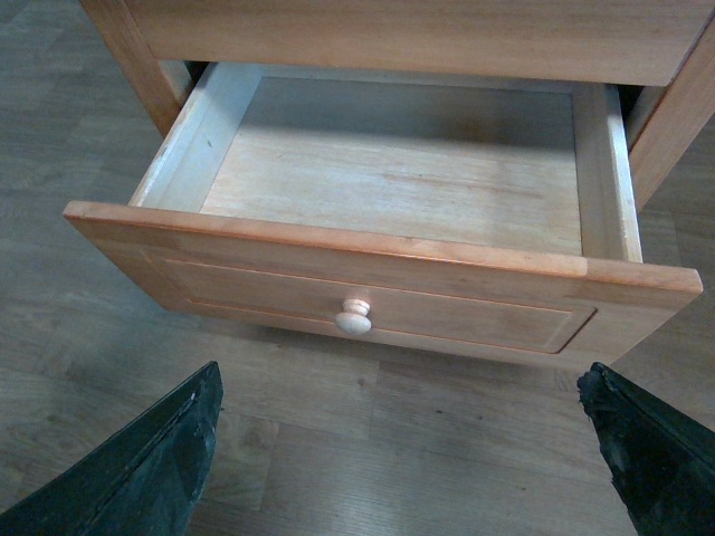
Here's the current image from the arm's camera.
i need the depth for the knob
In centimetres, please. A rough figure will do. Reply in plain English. The image puts the knob at a depth of 30 centimeters.
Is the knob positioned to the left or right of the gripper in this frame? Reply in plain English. Relative to the end effector, the knob falls on the left.
